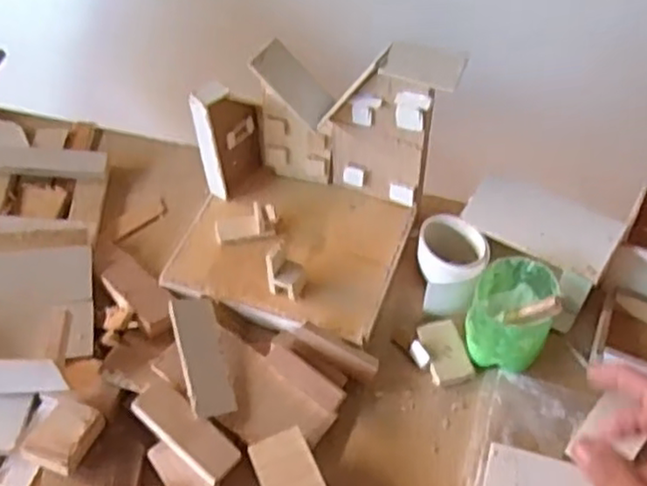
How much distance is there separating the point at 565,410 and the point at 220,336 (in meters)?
0.26

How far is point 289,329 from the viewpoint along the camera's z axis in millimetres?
527

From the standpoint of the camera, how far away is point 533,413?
502 millimetres

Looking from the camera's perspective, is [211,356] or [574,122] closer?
[211,356]

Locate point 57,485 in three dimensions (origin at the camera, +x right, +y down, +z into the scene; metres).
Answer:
(-0.177, 0.161, 0.460)

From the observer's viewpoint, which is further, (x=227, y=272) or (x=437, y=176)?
(x=437, y=176)

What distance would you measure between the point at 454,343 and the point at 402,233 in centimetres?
10.3

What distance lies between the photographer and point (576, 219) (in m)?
0.54

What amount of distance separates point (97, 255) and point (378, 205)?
240 millimetres

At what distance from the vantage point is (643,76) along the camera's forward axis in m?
0.95

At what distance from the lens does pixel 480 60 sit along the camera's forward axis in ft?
3.55

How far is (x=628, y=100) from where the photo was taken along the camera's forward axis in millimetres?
969

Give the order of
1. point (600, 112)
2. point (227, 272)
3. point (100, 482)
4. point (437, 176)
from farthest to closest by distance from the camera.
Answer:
point (437, 176)
point (600, 112)
point (227, 272)
point (100, 482)

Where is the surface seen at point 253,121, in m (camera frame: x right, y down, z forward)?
(-0.060, -0.103, 0.591)

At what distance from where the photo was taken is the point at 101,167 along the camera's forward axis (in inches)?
26.00

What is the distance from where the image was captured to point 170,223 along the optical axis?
0.62 metres

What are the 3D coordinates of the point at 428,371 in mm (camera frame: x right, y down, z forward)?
(79, 97, 528)

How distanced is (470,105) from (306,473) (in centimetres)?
77.4

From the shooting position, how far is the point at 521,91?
1060 millimetres

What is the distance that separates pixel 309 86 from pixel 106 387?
0.905 ft

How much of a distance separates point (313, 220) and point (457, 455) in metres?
0.22

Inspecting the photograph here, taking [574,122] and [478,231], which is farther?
[574,122]

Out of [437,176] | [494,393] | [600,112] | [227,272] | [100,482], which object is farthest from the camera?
[437,176]
